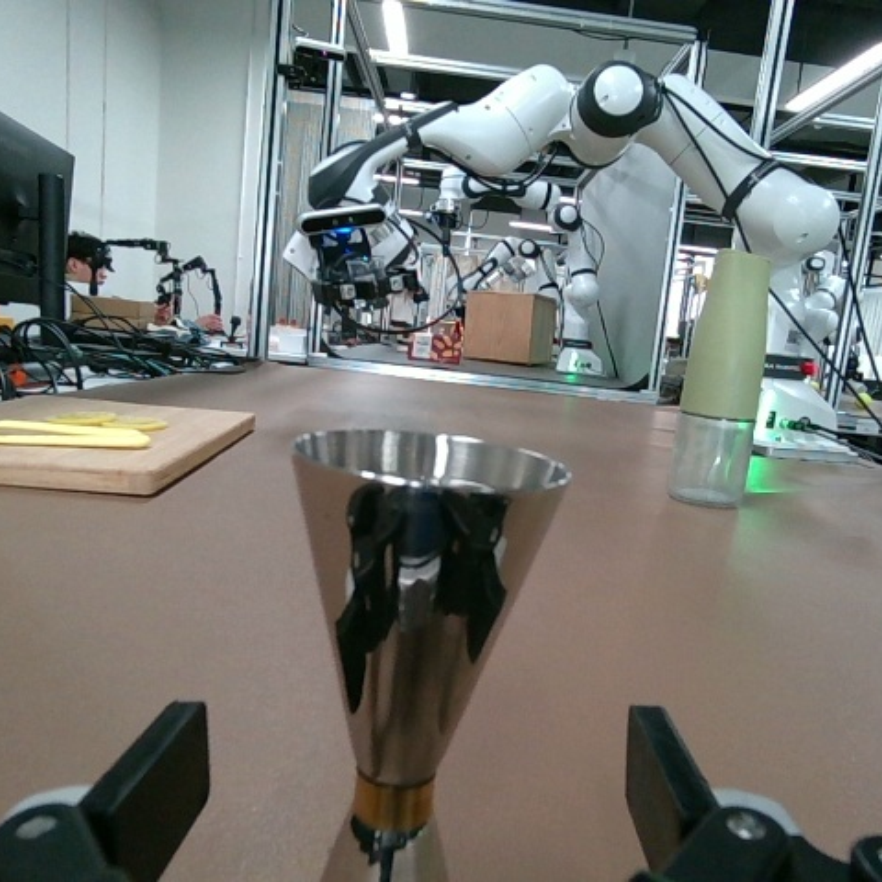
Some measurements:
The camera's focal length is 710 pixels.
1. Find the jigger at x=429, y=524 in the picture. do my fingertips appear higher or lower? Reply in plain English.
In the picture, the fingertips appear lower than the jigger at x=429, y=524.
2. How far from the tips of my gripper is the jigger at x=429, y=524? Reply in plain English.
The straight-line distance between the gripper tips and the jigger at x=429, y=524 is 0.080 m.
